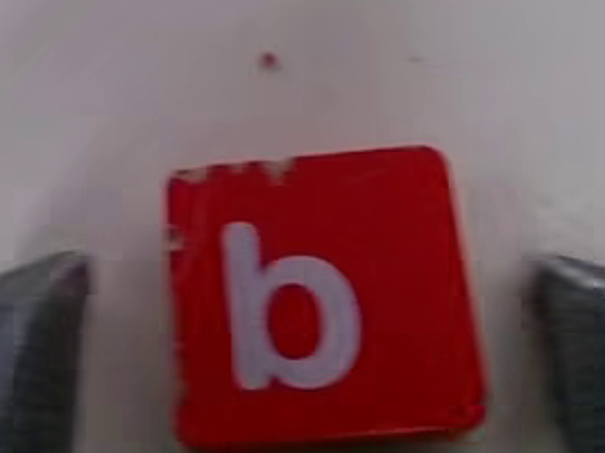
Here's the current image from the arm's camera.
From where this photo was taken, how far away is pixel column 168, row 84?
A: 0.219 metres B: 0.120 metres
B: 0.120 metres
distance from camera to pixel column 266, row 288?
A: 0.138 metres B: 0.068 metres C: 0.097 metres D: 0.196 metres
C: 0.097 metres
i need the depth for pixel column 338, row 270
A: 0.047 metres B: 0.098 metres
B: 0.098 metres
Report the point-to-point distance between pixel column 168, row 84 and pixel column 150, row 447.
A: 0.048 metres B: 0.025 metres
A: 0.048 metres
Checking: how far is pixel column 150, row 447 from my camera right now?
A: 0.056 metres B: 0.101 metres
B: 0.101 metres
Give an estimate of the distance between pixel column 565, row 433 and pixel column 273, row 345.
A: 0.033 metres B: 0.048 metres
A: 0.033 metres
